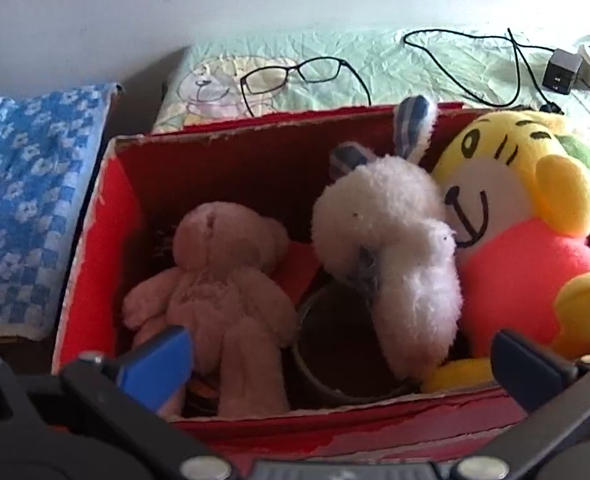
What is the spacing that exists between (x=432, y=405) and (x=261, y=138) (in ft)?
0.643

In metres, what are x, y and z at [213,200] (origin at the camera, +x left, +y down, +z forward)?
(0.059, -0.028, 0.335)

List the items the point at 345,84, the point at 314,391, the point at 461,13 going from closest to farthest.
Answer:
the point at 314,391, the point at 345,84, the point at 461,13

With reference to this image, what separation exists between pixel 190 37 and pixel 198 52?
0.052m

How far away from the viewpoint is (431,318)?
0.672 feet

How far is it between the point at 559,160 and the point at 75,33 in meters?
0.710

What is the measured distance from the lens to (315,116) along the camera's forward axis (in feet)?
0.966

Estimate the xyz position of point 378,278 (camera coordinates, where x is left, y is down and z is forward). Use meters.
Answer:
(-0.040, 0.019, 0.226)

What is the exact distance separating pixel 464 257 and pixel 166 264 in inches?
8.15

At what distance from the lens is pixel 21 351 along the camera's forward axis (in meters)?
0.387

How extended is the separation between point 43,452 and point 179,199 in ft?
0.933

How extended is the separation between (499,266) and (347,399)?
4.10 inches

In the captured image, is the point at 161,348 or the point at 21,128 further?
the point at 21,128

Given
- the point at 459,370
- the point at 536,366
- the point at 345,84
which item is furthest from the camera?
the point at 345,84

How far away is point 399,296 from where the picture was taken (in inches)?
8.31

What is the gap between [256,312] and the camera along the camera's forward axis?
0.260 metres

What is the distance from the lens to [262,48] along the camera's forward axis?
629 mm

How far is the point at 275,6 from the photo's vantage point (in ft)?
2.082

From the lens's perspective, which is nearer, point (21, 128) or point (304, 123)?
point (304, 123)

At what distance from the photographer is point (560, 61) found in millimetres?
512

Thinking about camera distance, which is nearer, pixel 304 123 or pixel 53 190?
pixel 304 123

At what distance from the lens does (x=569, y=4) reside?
60.9 cm

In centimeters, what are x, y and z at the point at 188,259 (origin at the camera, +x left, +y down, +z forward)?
(6.2, 1.1, 27.4)
